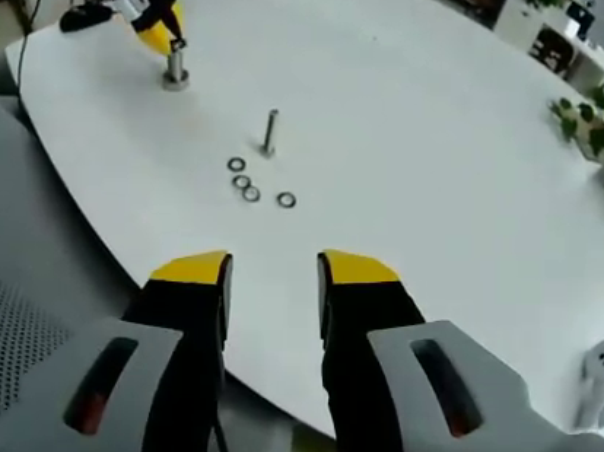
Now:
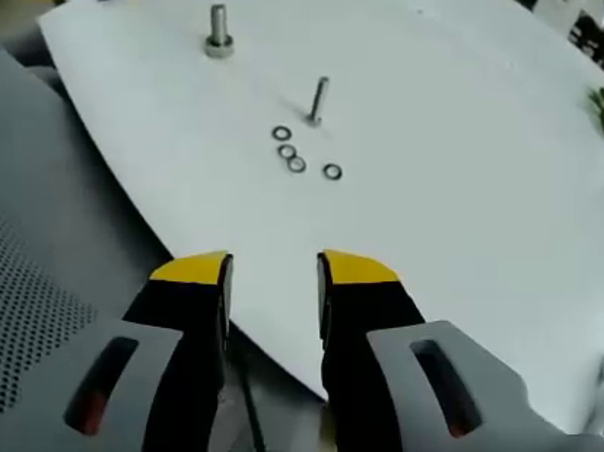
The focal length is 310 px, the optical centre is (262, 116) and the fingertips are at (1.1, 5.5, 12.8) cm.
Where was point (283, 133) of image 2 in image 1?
[238, 164]
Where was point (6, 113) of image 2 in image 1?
out of view
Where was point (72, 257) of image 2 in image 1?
[39, 281]
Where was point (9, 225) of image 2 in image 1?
out of view
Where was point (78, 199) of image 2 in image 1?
[42, 225]
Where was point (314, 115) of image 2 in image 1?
[267, 146]
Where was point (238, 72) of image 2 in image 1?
[194, 105]
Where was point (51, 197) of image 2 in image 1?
[18, 224]
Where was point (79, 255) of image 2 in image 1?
[46, 280]
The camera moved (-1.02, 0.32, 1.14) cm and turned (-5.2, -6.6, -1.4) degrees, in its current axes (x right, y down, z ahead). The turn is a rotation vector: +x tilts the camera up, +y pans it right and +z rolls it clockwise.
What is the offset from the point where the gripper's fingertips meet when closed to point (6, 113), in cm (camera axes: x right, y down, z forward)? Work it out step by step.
Same point in image 1: out of view, so can't triangulate
Depth by eye ≈ 21.3 cm
Right of the camera ≈ -23.7 cm
Down from the camera ≈ -0.4 cm
From the fingertips = (right, down, depth) − fingertips = (-23.7, -0.4, 21.3) − (1.1, 5.5, 12.8) = (-24.8, -5.9, 8.5) cm
Is that point where the fingertips would close? no
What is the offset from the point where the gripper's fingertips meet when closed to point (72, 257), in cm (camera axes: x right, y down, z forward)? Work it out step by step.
Same point in image 1: (39, 281)
Lens distortion: too large to triangulate
Depth by eye ≈ 18.9 cm
Right of the camera ≈ -14.9 cm
Down from the camera ≈ 11.0 cm
From the fingertips = (right, down, depth) − fingertips = (-14.9, 11.0, 18.9) − (1.1, 5.5, 12.8) = (-16.0, 5.5, 6.1) cm
Is that point where the fingertips would close? no
